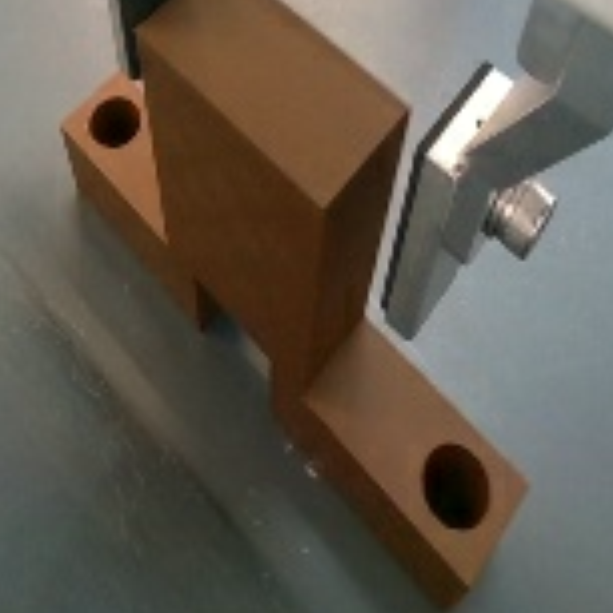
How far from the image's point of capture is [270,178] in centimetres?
13.8

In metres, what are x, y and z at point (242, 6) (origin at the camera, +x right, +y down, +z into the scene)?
(-0.016, -0.055, 0.151)

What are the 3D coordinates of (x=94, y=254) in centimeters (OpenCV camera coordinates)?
(-8.4, -1.5, 23.9)

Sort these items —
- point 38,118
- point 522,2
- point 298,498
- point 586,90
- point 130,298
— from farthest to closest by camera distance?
point 522,2, point 38,118, point 130,298, point 298,498, point 586,90

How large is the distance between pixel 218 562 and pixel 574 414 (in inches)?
5.17

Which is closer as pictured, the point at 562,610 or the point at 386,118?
the point at 386,118

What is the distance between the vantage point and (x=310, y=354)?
0.175m

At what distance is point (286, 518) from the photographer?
0.206m

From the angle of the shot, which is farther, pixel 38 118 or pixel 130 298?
pixel 38 118

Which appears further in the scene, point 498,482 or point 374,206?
point 498,482

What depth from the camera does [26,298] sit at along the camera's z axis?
0.211m

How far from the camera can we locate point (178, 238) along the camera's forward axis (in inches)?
7.79

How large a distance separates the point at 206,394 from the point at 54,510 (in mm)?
73

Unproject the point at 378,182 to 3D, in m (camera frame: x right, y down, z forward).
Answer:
(0.017, -0.022, 0.150)

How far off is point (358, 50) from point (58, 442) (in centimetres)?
19.3

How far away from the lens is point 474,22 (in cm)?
30.3

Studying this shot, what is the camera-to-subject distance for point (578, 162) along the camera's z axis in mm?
274

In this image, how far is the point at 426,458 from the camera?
0.186m

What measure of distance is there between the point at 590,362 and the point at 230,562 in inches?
5.59

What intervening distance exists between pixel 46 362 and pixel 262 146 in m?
0.102

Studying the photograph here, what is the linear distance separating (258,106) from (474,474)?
107 mm

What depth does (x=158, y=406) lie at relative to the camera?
218 millimetres

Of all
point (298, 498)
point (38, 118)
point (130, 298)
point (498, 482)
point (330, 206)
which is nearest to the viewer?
point (330, 206)
